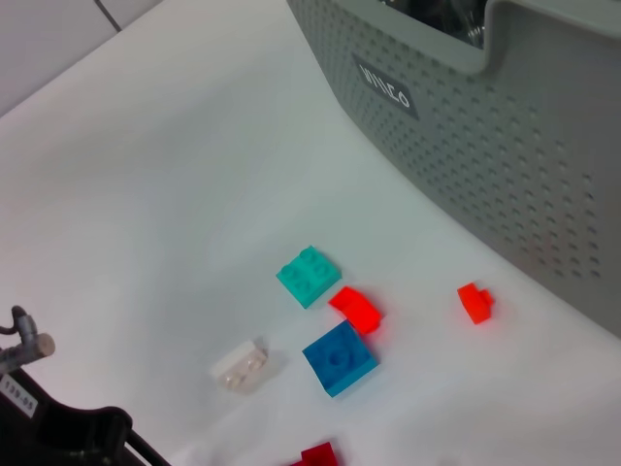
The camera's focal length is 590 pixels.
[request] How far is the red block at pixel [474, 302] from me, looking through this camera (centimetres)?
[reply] about 31.3cm
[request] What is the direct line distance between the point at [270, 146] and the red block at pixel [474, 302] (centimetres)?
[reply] about 23.4cm
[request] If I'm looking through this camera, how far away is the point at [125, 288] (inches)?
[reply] about 17.8in
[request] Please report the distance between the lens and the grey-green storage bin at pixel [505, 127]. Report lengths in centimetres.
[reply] about 22.3cm
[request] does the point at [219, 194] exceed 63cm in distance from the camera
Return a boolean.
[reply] false
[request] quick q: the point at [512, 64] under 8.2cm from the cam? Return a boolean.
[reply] false
